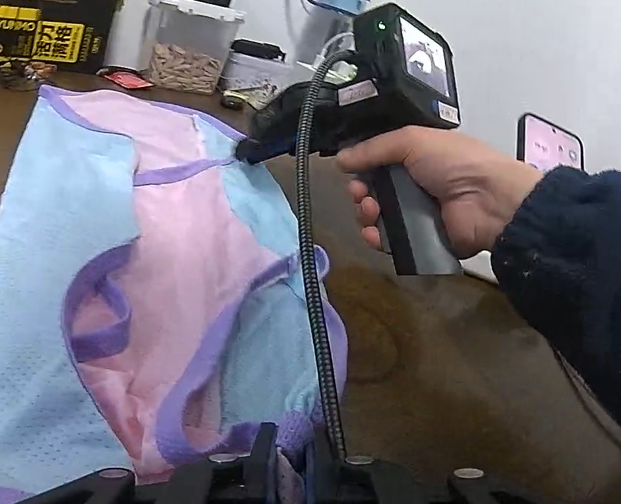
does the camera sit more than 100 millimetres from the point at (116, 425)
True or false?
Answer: True.
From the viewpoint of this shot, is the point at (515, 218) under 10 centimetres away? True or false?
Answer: False.
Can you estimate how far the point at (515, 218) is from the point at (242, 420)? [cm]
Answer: 17.2 centimetres.
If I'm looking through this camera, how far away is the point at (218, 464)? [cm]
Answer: 9.8 centimetres.
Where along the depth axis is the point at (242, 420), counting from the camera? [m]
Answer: 0.184 metres.
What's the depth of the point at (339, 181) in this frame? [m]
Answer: 0.483 metres.
